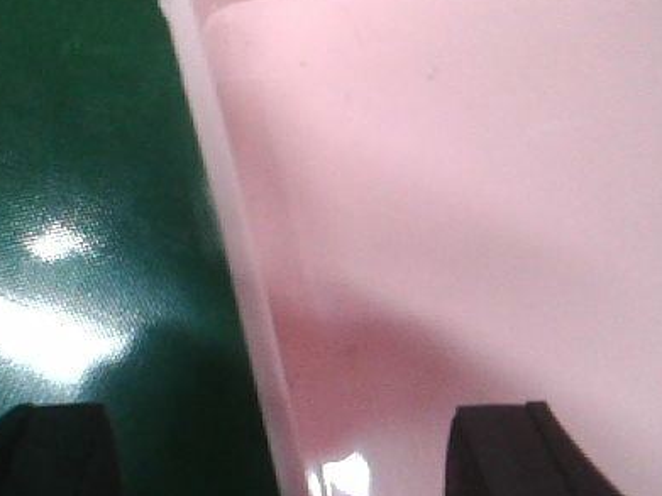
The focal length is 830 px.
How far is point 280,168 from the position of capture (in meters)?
0.223

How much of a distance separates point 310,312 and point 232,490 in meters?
0.051

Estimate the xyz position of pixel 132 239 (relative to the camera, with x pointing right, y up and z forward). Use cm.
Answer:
(-5.3, 0.2, 22.0)

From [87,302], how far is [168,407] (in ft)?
0.115

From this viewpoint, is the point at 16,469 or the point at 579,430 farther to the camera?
the point at 579,430

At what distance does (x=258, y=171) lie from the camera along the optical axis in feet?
0.727

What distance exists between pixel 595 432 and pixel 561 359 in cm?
2.1

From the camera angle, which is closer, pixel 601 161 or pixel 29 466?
pixel 29 466

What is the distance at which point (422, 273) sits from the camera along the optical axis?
225 mm

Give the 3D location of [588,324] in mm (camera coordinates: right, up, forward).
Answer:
(69, -20, 230)

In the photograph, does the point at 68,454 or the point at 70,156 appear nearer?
the point at 68,454

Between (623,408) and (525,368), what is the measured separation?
28 mm

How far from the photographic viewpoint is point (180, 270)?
22.2 centimetres

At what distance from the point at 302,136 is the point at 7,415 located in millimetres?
134

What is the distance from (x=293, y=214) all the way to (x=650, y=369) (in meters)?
0.104

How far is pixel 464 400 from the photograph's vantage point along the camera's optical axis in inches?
8.81

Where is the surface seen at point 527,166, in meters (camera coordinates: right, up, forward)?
(0.054, 0.022, 0.233)

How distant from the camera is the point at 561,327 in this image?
9.01 inches

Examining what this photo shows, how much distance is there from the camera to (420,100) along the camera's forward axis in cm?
23.1

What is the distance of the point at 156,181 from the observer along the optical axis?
0.223 meters

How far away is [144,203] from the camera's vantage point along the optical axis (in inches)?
8.73
